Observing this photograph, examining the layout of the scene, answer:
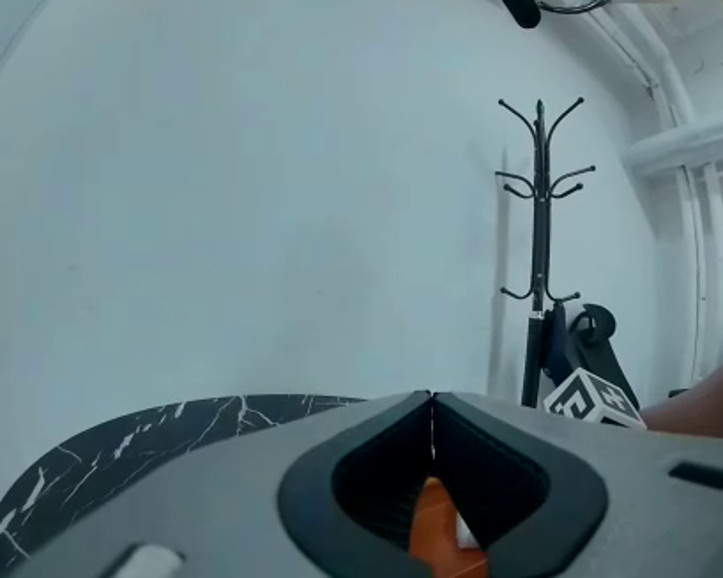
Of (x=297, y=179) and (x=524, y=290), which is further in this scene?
(x=524, y=290)

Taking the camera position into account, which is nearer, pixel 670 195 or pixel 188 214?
pixel 188 214

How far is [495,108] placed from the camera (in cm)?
88.0

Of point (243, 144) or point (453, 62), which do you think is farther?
point (453, 62)

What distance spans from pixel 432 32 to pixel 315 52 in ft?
1.771

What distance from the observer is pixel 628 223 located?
1068mm

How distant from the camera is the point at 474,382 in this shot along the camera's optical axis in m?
0.852

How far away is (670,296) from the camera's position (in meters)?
1.053

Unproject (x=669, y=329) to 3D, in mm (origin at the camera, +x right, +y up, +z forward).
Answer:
(2023, -351, 1048)

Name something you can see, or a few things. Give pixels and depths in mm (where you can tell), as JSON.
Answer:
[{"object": "orange box", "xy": [444, 541]}, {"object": "black coat stand", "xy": [541, 225], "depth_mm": 689}]

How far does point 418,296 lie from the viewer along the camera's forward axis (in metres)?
0.816

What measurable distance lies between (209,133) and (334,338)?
69.8cm

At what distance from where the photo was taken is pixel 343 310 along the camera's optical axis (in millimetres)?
775

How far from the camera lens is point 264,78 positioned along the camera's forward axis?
0.722 metres

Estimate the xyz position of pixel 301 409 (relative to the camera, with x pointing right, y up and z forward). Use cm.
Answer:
(-15.6, -29.6, 66.0)

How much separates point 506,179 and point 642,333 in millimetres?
1423

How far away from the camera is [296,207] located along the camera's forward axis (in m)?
0.750

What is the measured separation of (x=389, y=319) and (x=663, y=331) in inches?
77.53
